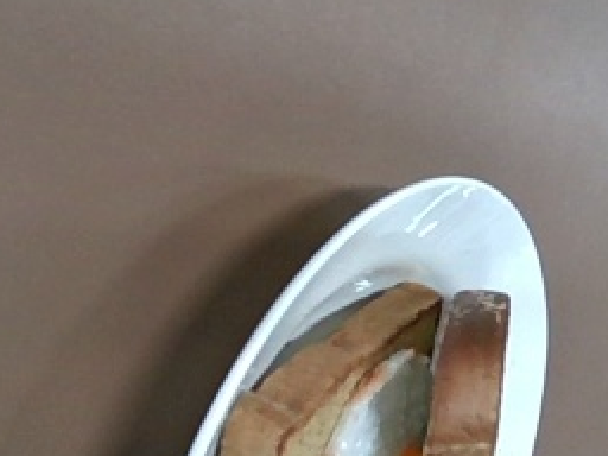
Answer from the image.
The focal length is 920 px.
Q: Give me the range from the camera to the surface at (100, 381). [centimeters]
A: 23.1 centimeters
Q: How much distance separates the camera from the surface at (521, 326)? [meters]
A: 0.362 meters
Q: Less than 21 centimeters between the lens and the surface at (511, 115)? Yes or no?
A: No
